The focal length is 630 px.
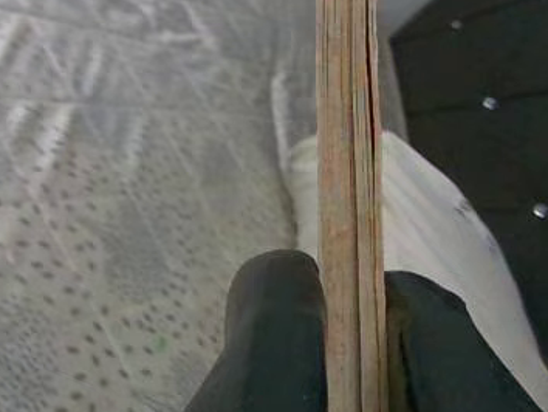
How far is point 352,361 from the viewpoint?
8.3cm

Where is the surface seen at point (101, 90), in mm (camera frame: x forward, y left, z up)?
(615, 164, 109)

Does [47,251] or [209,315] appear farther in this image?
[209,315]

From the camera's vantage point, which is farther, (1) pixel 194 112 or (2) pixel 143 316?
(1) pixel 194 112

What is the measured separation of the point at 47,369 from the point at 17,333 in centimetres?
3.0

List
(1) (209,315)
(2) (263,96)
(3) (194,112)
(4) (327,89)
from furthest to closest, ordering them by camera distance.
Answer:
(2) (263,96), (3) (194,112), (1) (209,315), (4) (327,89)

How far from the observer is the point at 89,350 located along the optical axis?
17.48 inches

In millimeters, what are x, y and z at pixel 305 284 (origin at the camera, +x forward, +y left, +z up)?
(88, -5, -11)

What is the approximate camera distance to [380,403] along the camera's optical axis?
78 mm

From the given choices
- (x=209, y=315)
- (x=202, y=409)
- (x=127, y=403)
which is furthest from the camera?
(x=209, y=315)

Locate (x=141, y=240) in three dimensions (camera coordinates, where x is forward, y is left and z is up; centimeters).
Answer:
(54.4, 11.3, -3.0)

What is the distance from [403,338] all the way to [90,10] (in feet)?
2.201

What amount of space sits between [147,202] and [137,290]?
0.323ft

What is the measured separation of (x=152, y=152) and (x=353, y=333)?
21.89 inches

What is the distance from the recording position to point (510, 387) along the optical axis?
6.8 cm

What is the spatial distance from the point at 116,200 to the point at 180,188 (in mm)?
87

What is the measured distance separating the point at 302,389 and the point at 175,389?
1.444ft

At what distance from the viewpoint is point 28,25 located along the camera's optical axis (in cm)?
59.1

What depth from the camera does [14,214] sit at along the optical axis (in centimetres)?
46.2

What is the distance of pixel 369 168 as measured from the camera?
103 mm

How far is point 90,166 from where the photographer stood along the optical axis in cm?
54.8

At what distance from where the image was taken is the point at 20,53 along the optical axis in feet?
1.846

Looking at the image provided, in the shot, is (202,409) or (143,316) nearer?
(202,409)
